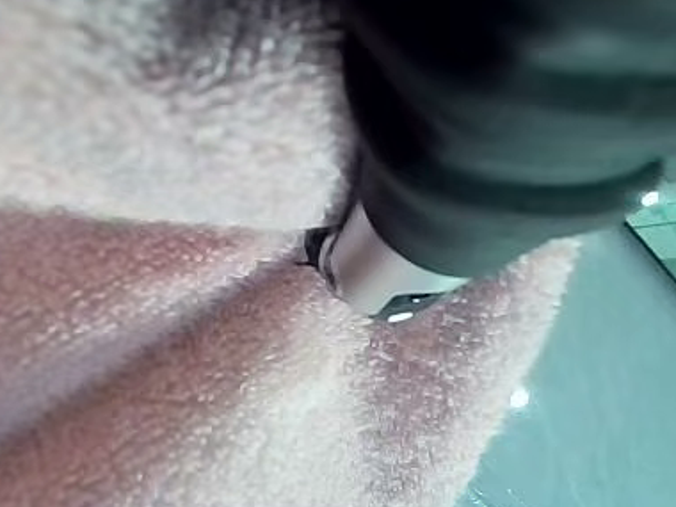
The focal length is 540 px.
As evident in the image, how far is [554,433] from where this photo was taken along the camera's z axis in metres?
0.288

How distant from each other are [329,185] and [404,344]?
0.037 metres

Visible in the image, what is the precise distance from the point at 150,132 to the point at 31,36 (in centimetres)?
2.1

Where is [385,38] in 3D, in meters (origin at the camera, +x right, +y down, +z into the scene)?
(0.006, -0.029, 0.070)

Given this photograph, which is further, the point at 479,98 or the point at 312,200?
the point at 312,200

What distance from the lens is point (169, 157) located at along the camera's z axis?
0.297ft

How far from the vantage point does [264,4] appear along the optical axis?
81 millimetres

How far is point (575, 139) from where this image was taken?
6.4cm

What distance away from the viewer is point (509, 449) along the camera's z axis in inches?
10.83

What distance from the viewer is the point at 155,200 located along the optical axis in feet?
0.317

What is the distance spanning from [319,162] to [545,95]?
44mm

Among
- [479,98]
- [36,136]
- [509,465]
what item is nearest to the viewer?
[479,98]

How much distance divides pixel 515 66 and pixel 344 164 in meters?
0.041

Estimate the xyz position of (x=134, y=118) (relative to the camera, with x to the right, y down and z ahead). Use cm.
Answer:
(-3.3, -2.2, 8.5)

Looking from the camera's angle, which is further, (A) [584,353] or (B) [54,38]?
(A) [584,353]

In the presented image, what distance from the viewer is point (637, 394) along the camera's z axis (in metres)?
0.316

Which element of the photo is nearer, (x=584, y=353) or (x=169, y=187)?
(x=169, y=187)

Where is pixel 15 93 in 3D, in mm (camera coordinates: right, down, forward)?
(-49, -24, 80)

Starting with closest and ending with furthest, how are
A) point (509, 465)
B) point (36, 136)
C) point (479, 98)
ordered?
1. point (479, 98)
2. point (36, 136)
3. point (509, 465)

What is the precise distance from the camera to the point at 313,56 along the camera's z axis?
8.5 cm

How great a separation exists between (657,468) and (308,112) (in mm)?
327

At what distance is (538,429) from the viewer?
284 mm
